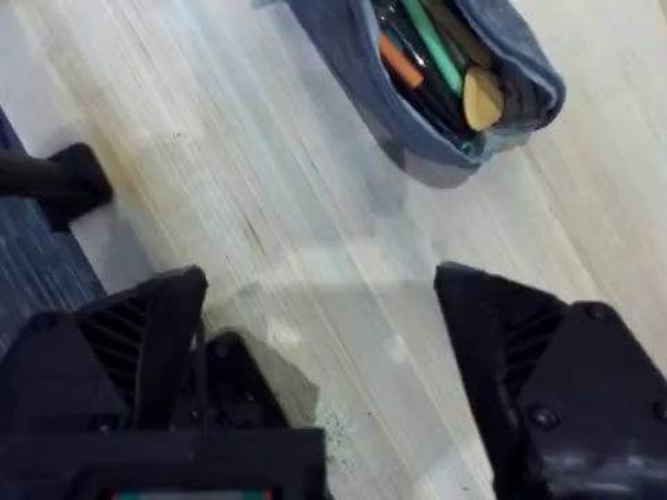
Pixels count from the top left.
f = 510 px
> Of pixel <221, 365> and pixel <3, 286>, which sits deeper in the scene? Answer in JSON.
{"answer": "pixel <3, 286>"}
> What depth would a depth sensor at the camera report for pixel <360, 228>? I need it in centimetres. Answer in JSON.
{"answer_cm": 36.9}
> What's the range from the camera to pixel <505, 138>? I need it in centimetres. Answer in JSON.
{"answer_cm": 33.8}
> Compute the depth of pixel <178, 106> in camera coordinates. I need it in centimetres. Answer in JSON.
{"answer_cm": 36.0}
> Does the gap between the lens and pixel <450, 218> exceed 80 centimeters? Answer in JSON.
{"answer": false}
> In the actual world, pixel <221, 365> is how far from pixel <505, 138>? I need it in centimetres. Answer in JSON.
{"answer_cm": 24.7}
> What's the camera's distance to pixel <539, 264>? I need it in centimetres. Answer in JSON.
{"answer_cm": 37.5}
